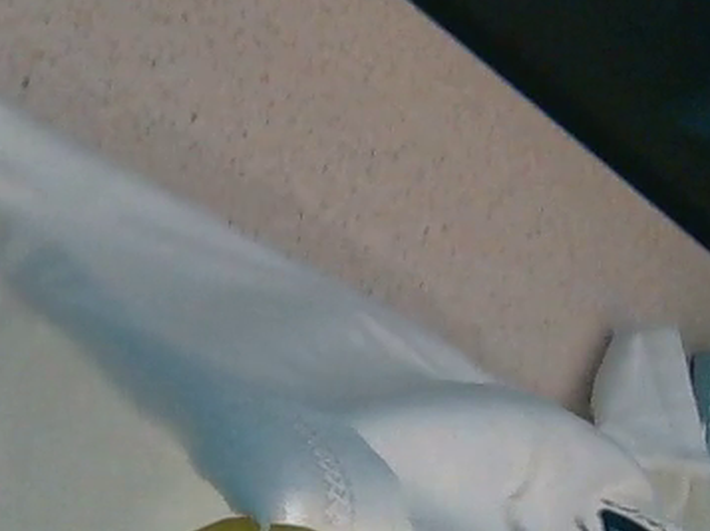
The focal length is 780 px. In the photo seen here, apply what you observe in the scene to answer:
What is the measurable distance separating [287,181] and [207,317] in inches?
4.20

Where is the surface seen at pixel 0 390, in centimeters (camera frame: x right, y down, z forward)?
(-15.2, 5.4, 31.5)

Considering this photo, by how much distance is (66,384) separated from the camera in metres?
0.335

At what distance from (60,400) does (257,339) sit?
110 millimetres

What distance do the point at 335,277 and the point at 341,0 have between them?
206mm

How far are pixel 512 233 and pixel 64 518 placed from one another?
38.0 centimetres

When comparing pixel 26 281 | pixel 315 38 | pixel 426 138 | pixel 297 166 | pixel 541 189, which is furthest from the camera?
pixel 541 189

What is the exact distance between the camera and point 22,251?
33.9 centimetres

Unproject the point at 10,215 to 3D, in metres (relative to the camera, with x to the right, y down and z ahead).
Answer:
(-0.159, -0.023, 0.341)

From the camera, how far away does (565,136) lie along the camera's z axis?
0.674 m

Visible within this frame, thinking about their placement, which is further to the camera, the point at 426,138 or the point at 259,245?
the point at 426,138

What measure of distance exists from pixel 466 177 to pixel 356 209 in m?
0.116

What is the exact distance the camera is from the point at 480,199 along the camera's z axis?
572 mm

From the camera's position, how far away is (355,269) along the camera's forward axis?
18.57 inches

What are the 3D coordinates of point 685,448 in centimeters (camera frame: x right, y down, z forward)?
(21.9, 12.3, 54.6)

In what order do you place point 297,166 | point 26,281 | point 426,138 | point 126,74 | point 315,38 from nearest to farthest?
point 26,281, point 126,74, point 297,166, point 315,38, point 426,138

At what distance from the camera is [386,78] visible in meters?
0.546

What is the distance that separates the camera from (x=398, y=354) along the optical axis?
17.94 inches

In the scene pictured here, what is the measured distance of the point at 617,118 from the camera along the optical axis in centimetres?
68.6

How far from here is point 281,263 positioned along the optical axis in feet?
1.430

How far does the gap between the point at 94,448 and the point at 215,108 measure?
0.672ft

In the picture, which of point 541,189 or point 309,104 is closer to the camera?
point 309,104

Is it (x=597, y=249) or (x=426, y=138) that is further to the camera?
(x=597, y=249)
